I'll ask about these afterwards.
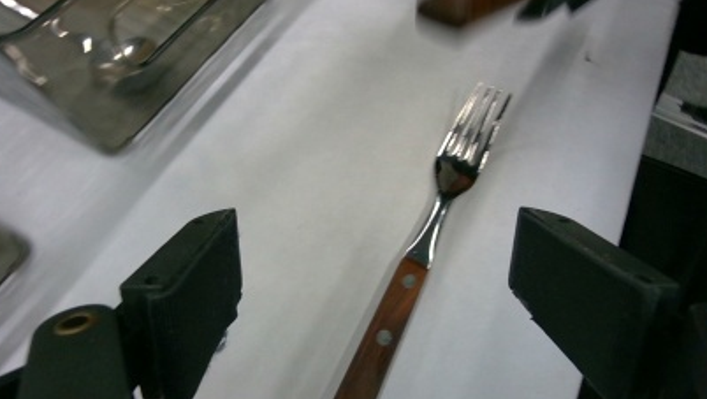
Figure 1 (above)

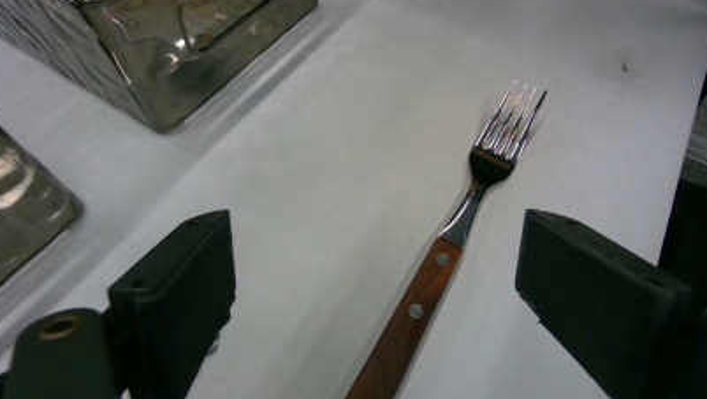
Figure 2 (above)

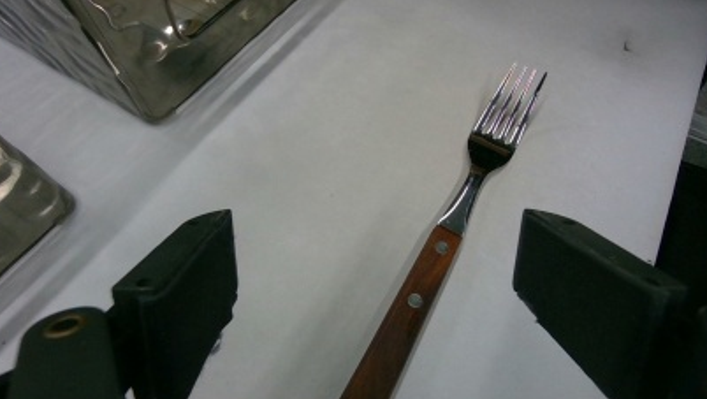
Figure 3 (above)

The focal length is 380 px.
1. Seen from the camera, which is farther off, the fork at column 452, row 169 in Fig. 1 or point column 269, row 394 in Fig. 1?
fork at column 452, row 169 in Fig. 1
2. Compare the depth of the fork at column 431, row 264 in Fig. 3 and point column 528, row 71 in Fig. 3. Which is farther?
point column 528, row 71 in Fig. 3
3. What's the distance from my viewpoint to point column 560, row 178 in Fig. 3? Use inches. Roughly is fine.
8
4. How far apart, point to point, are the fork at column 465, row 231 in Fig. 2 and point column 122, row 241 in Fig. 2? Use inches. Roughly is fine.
6
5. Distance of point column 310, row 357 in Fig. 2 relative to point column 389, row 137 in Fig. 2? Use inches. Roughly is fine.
5
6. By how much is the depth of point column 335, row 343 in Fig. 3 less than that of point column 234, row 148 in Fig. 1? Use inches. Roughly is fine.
2
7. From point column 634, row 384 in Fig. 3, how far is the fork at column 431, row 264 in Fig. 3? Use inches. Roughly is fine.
4
